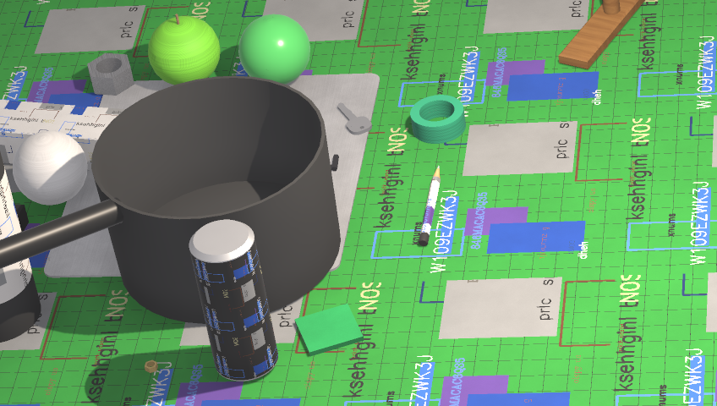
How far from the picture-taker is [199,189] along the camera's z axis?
2566mm

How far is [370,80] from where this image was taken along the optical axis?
2670 mm

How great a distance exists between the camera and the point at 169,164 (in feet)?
8.332

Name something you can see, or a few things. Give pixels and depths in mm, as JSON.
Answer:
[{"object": "pot", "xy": [205, 173], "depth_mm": 2560}]

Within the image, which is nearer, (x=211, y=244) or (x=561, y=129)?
(x=211, y=244)

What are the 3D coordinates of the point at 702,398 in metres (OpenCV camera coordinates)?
(0.271, 0.154, 2.269)

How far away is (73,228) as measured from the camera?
2357 millimetres

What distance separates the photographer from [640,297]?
2376 millimetres

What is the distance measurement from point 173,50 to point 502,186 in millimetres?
353

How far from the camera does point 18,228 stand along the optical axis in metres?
2.412

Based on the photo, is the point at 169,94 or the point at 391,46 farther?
the point at 391,46

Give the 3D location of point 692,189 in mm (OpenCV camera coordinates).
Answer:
(287, -12, 2481)

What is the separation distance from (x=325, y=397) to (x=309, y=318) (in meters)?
0.098

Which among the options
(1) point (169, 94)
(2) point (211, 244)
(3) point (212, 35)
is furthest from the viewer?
(3) point (212, 35)

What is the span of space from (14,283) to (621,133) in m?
0.556

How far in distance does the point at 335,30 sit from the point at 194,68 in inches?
6.19

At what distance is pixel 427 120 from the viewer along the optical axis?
101.57 inches

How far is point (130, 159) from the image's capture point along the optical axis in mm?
2504
